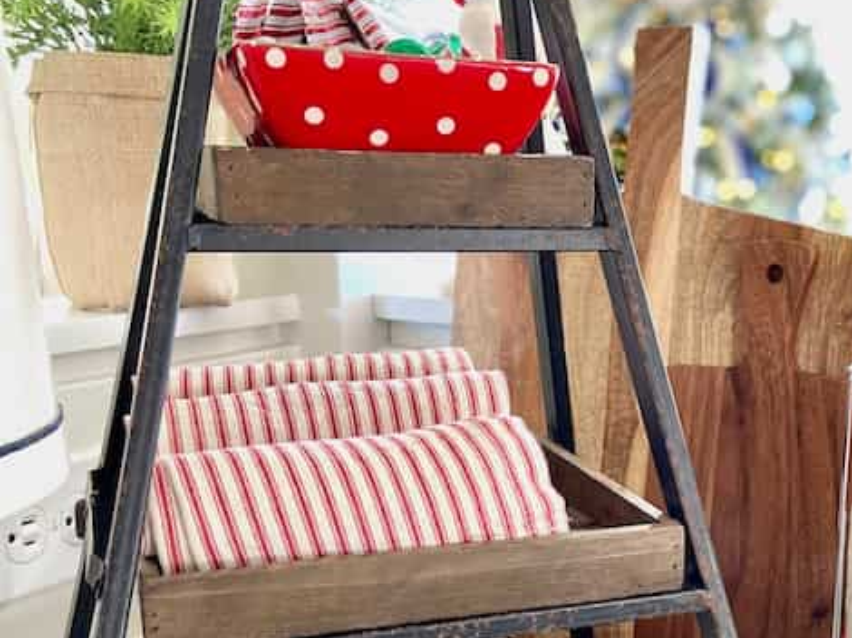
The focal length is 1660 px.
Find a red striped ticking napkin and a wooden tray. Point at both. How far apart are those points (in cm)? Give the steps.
Red striped ticking napkin: at (350, 495), depth ≈ 71.4 cm
Wooden tray: at (423, 575), depth ≈ 69.8 cm
Difference in the image plane ≈ 4.7 cm
Depth difference = 71.4 - 69.8 = 1.6 cm
Straight-line distance = sqrt(difference in the image plane^2 + depth difference^2) = sqrt(4.7^2 + 1.6^2) = 5.0 cm
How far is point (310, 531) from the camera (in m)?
0.701
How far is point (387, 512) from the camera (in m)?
0.714
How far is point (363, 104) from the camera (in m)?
0.678
